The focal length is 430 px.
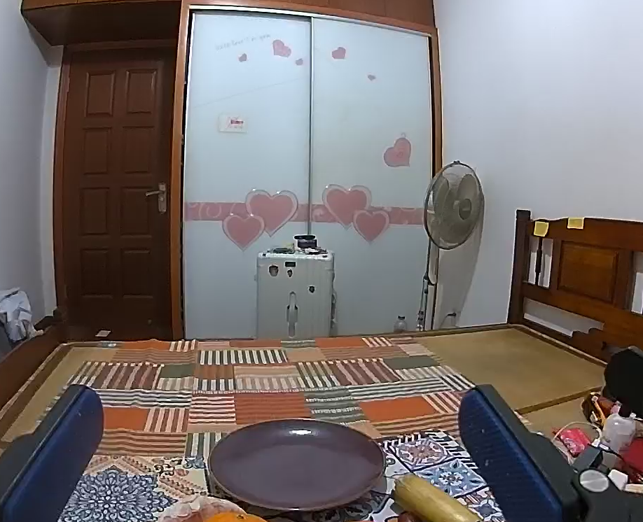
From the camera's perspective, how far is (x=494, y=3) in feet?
6.034

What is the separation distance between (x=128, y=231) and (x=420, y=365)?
216.5cm

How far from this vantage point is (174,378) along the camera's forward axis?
3.768ft

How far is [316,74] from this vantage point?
7.595ft

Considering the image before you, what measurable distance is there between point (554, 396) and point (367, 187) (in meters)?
1.654

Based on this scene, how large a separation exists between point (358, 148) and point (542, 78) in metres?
1.129

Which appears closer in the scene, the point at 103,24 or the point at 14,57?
the point at 14,57

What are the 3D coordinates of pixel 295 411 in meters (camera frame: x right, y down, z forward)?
(-0.060, 0.366, 1.006)

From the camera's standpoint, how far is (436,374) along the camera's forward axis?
4.154 feet

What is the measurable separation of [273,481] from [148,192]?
261.7 centimetres

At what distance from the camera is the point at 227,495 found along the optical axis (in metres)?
0.401

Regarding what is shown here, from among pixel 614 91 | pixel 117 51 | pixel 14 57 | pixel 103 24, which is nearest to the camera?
pixel 614 91

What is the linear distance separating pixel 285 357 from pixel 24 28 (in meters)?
2.464

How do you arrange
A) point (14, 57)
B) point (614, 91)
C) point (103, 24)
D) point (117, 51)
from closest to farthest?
point (614, 91) < point (14, 57) < point (103, 24) < point (117, 51)

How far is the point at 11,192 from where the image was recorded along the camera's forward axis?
201.4cm

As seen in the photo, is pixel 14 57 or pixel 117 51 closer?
pixel 14 57

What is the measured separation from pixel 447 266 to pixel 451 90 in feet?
3.455

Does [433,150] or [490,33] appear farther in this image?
[433,150]

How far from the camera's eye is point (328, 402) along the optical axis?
1.063m

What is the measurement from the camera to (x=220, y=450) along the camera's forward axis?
0.454 metres

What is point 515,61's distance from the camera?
178.5 centimetres

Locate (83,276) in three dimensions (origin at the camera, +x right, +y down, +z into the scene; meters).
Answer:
(-1.633, 0.106, 2.641)

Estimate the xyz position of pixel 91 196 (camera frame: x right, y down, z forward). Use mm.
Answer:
(-1547, -442, 2599)
